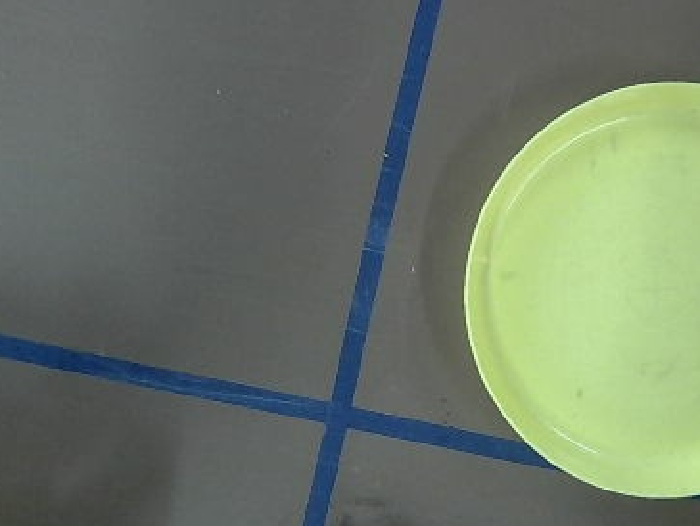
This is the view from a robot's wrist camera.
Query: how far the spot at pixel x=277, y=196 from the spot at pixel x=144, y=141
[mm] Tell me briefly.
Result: Best guess: 62 mm.
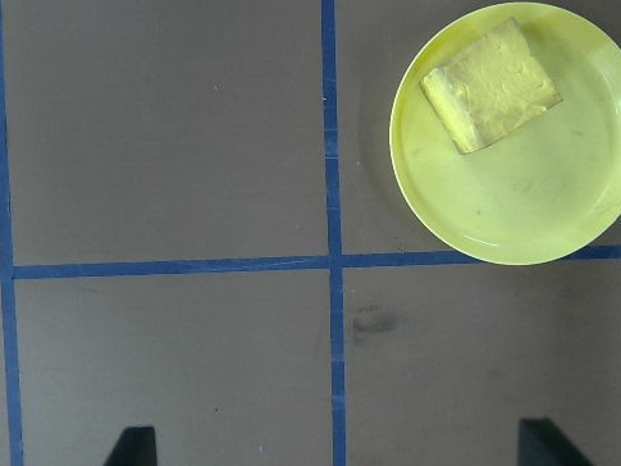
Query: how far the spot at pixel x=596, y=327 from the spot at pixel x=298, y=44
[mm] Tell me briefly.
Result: Best guess: 305 mm.
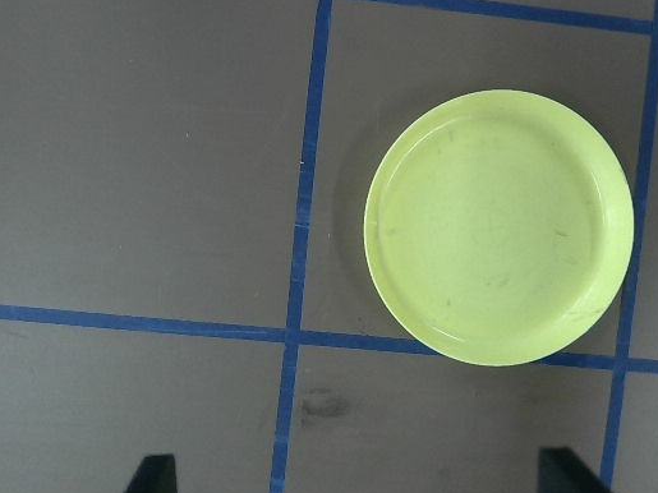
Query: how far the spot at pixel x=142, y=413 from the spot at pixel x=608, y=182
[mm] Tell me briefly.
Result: Best guess: 355 mm.
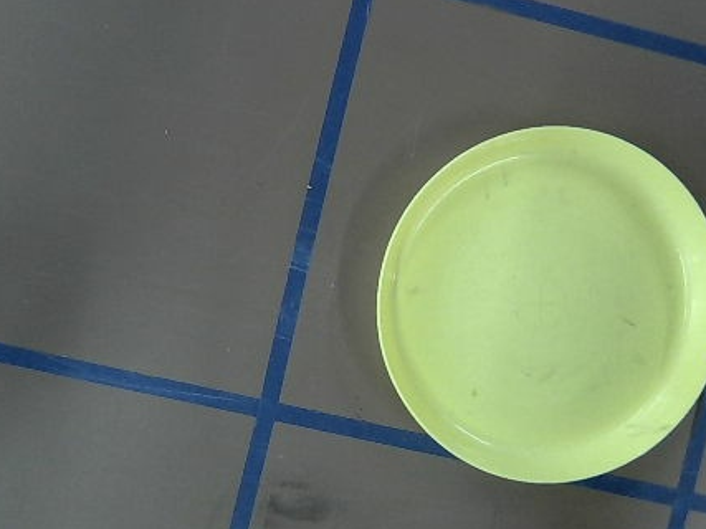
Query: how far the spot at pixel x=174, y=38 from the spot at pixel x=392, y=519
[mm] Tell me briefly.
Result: Best guess: 278 mm.
